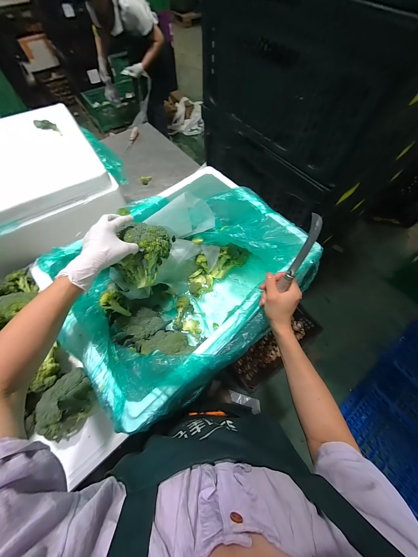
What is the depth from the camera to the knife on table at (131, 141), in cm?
103.0
